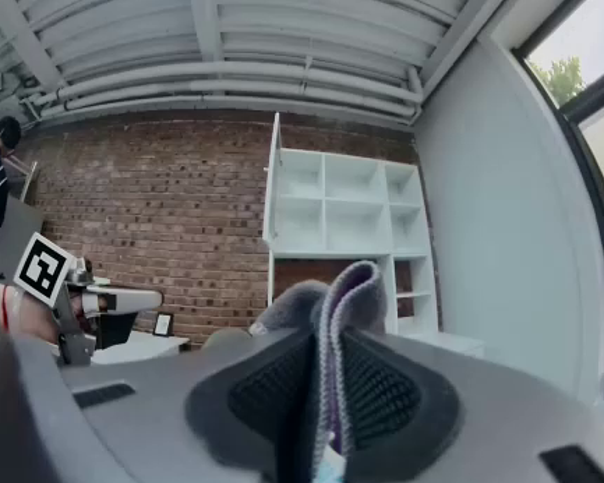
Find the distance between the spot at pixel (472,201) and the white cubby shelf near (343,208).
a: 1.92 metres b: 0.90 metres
b
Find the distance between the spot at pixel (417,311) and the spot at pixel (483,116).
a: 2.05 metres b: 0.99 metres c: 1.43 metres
c
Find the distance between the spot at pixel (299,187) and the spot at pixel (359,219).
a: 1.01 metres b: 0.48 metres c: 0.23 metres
b
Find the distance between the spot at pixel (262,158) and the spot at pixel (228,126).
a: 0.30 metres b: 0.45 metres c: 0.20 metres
b
